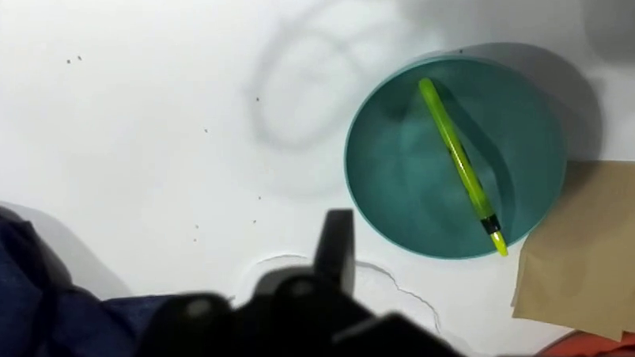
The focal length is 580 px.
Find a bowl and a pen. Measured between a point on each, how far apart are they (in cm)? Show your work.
Bowl: at (395, 171), depth ~ 50.7 cm
Pen: at (458, 151), depth ~ 47.2 cm
Gap in the image plane ~ 5.4 cm
Depth gap = 50.7 - 47.2 = 3.5 cm
Total distance = sqrt(gap in the image plane**2 + depth gap**2) = sqrt(5.4**2 + 3.5**2) = 6.4 cm
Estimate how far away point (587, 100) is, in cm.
48.9
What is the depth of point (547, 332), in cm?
59.8
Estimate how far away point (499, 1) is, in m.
0.450
